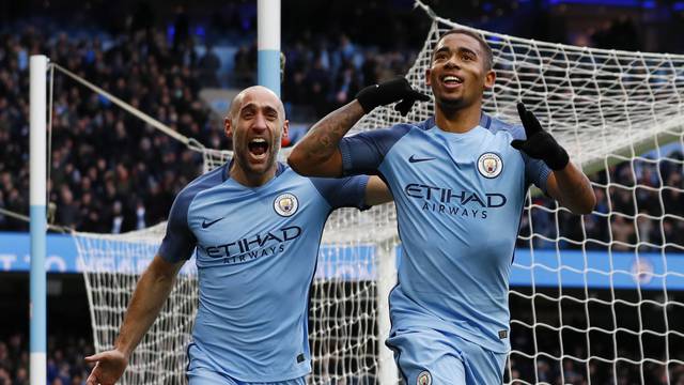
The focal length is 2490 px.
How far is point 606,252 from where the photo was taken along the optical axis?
3436 cm

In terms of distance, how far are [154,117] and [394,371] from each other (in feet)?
87.4

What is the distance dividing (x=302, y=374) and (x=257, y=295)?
1.22 ft

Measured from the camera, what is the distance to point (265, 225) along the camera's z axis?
1017 cm

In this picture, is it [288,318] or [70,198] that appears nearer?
[288,318]

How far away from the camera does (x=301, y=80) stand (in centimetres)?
4584

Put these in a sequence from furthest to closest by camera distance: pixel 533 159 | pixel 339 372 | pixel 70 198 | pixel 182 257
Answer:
pixel 70 198
pixel 339 372
pixel 182 257
pixel 533 159

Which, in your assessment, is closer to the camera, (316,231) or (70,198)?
(316,231)

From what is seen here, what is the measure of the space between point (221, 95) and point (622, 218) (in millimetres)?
14133

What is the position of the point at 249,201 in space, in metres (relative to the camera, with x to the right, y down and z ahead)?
(-0.38, 0.04, 10.32)

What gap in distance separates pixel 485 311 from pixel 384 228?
7.82 m

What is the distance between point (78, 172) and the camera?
125 ft

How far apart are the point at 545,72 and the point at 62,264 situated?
1873 cm

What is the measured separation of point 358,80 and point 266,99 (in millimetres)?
36805

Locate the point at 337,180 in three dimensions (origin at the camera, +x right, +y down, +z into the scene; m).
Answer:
(-0.02, -0.05, 10.36)

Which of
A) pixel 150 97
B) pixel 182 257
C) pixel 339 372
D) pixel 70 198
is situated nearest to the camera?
pixel 182 257

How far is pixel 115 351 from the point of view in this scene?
34.1 feet

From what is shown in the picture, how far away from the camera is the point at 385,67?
161 ft

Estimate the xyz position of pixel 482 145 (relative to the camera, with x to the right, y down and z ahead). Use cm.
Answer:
(50, -17, 896)

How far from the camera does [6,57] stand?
1754 inches

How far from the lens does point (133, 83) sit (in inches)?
1727

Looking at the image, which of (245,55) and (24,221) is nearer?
(24,221)

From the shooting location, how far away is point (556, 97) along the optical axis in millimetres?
18897
